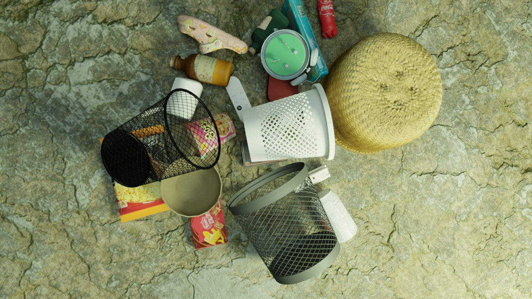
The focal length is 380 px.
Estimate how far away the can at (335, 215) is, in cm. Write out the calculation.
Edges: (327, 189), (349, 239)
True size across the line of sight ≈ 15.1 cm
Size in the image = √((349 − 327)² + (239 − 189)²) = 55 px
Depth = focal length × true size / size in the image = 380 × 15.1 / 55 = 104.3 cm
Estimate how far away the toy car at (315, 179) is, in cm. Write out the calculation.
Edges: (294, 190), (329, 173)
True size across the line of sight ≈ 10.9 cm
Size in the image = √((329 − 294)² + (190 − 173)²) = 39 px
Depth = focal length × true size / size in the image = 380 × 10.9 / 39 = 106.2 cm
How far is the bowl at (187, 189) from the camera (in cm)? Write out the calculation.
Edges: (163, 201), (222, 185)
True size across the line of sight ≈ 15.5 cm
Size in the image = √((222 − 163)² + (201 − 185)²) = 61 px
Depth = focal length × true size / size in the image = 380 × 15.5 / 61 = 96.6 cm
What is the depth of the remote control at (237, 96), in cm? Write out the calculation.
Edges: (231, 76), (242, 121)
True size across the line of sight ≈ 12.7 cm
Size in the image = √((242 − 231)² + (121 − 76)²) = 46 px
Depth = focal length × true size / size in the image = 380 × 12.7 / 46 = 104.9 cm
